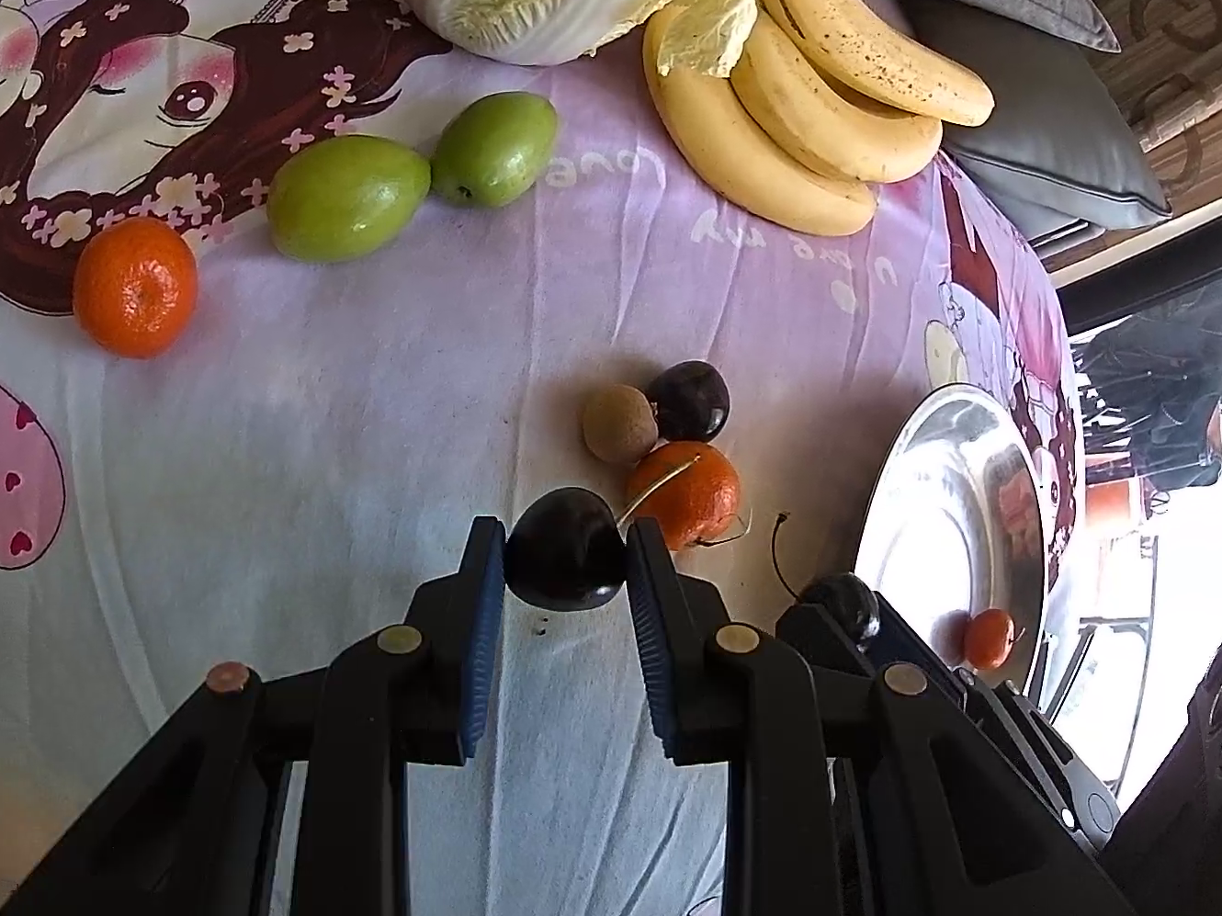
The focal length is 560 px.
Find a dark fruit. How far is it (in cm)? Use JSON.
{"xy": [564, 548], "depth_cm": 12.1}
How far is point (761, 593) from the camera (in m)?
0.202
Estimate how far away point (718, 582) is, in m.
0.197
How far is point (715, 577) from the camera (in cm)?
19.6
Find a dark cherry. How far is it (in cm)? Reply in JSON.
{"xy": [850, 602], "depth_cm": 14.2}
